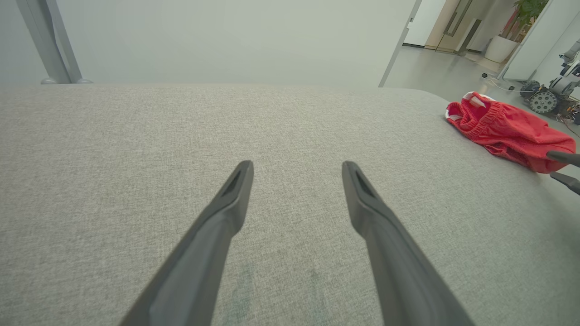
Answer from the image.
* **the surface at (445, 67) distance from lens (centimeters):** 251
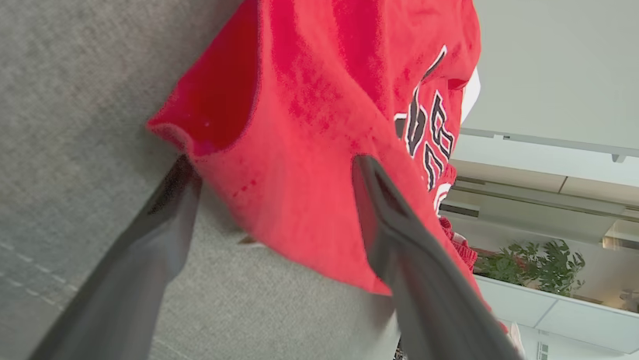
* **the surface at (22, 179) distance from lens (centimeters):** 7
